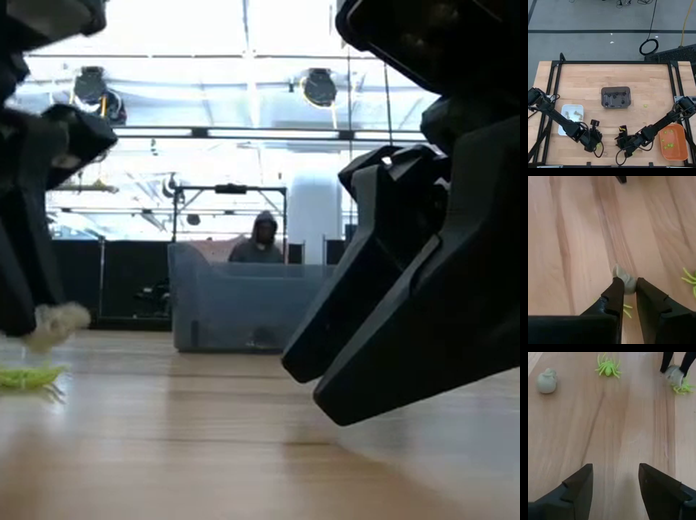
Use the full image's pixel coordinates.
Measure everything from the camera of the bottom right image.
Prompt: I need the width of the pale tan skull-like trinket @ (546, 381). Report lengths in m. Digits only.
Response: 0.016

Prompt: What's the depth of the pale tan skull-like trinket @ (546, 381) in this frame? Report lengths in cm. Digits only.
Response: 13.6

